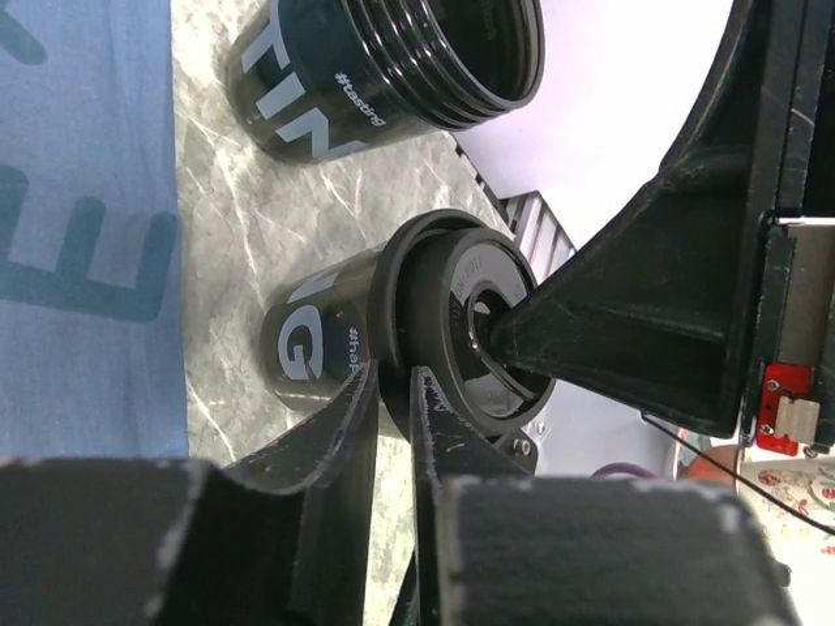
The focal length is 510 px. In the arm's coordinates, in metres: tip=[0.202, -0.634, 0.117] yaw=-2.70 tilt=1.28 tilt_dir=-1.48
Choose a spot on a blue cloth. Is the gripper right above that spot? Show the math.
Blue cloth: pixel (91, 339)
Where the gripper would land: (224, 392)
Gap right in the picture ≈ -0.053 m
Gap up in the picture ≈ 0.014 m
Picture right, in the arm's axes = (cos(yaw), sin(yaw)) = (cos(-2.70), sin(-2.70)) = (-0.904, -0.427)
Picture up, in the arm's axes = (-sin(yaw), cos(yaw)) = (0.427, -0.904)
Move = gap right · picture right + gap up · picture up = -0.053 · (-0.904, -0.427) + 0.014 · (0.427, -0.904) = (0.054, 0.010) m
New position = tip + move = (0.202, -0.634) + (0.054, 0.010) = (0.256, -0.624) m
Distance to move = √(0.054² + 0.010²) = 0.055 m
Lined up (within 0.02 m)? 0.055 ≥ 0.02, so no
